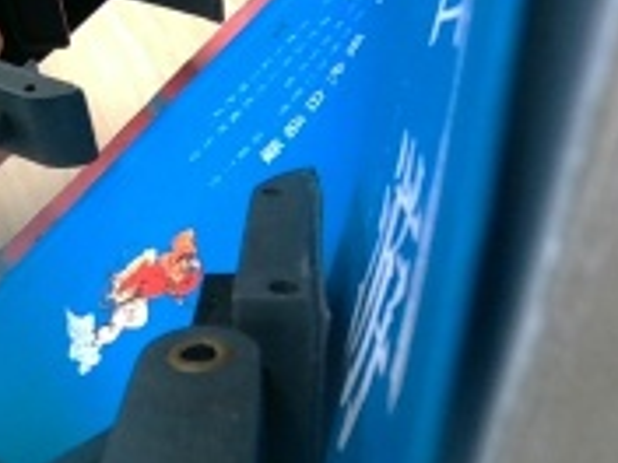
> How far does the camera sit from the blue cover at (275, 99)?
161 millimeters
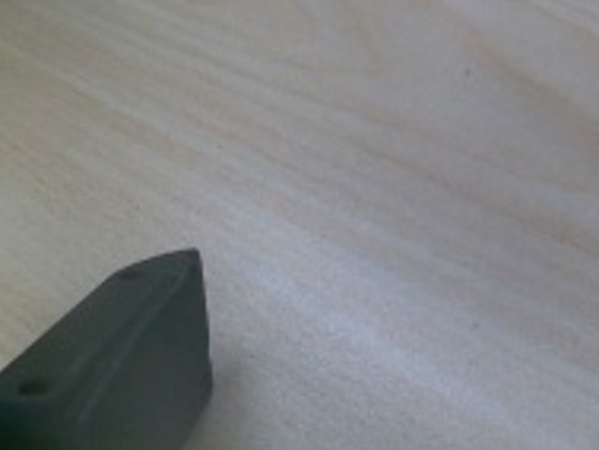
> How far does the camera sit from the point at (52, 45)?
148 millimeters
